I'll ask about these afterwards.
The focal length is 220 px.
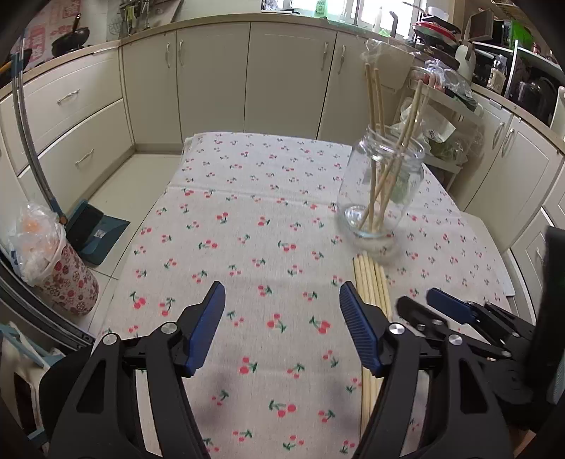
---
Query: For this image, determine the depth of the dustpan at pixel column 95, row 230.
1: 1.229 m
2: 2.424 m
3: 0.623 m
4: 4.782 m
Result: 3
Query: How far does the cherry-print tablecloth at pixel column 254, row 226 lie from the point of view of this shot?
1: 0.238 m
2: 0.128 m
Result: 1
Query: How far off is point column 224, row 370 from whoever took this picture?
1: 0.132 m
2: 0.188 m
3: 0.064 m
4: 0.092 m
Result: 1
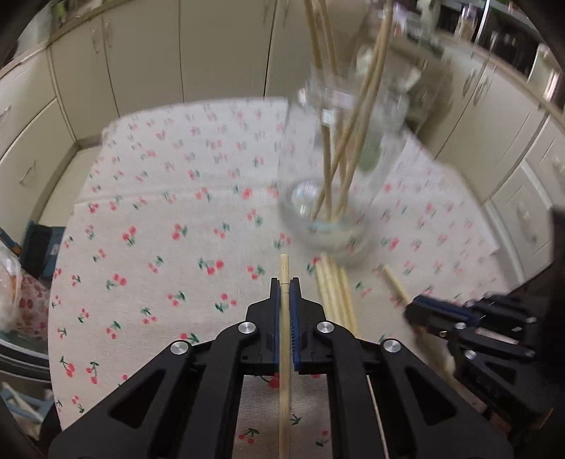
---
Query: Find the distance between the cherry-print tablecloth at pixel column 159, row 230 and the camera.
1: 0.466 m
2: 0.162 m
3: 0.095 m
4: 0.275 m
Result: 2
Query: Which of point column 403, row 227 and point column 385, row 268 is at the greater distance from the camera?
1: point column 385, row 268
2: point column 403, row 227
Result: 2
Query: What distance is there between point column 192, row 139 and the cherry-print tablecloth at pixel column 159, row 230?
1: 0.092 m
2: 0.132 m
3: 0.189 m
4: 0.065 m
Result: 2
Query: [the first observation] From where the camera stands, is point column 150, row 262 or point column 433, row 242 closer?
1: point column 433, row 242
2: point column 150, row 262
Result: 2
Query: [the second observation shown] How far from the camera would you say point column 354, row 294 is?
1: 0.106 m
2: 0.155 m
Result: 2
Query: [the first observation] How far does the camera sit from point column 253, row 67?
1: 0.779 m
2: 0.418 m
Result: 1
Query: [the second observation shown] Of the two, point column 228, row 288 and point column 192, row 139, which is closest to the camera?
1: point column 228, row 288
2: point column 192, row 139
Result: 1
